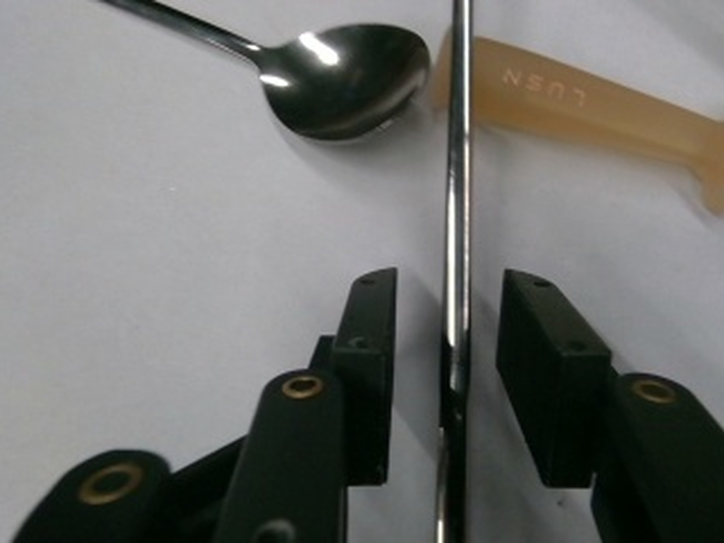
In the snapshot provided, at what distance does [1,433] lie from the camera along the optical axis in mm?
117

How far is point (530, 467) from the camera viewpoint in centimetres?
10.0

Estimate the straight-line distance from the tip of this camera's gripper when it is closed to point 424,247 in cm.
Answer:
1.4

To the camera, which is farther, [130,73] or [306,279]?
[130,73]

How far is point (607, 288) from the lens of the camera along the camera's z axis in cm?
10.9

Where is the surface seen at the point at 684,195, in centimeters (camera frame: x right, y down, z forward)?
(7.8, -1.8, 11.3)

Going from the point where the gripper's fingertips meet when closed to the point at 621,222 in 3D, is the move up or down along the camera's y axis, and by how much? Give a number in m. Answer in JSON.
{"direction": "up", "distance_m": 0.018}

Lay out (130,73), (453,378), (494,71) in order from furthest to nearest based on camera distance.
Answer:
(130,73) > (494,71) > (453,378)

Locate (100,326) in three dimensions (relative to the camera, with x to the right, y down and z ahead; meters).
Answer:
(-0.062, 0.013, 0.122)

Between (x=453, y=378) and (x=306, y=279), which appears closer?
(x=453, y=378)

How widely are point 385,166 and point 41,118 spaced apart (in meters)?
0.098

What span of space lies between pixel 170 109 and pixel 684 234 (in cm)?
13.6

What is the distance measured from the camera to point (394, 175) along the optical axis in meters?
0.124

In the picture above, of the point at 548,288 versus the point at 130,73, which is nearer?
the point at 548,288

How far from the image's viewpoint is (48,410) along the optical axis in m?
0.117

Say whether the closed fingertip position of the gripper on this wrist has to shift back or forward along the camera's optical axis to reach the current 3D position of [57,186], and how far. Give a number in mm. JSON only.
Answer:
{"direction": "forward", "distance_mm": 24}

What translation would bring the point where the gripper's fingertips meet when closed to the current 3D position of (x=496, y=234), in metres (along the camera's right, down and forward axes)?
(0.015, -0.016, 0.005)

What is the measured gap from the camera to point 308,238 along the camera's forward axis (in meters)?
0.122

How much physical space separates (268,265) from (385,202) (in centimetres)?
3.3

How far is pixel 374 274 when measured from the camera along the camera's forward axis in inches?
3.84

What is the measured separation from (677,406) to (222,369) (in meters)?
0.091

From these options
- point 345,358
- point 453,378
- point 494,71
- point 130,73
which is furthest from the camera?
point 130,73

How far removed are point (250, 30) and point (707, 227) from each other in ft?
0.435

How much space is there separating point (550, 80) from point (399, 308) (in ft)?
0.213

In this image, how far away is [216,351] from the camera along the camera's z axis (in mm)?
116

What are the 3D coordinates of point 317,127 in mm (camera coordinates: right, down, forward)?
(-10, -35, 119)

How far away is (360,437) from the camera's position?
0.071m
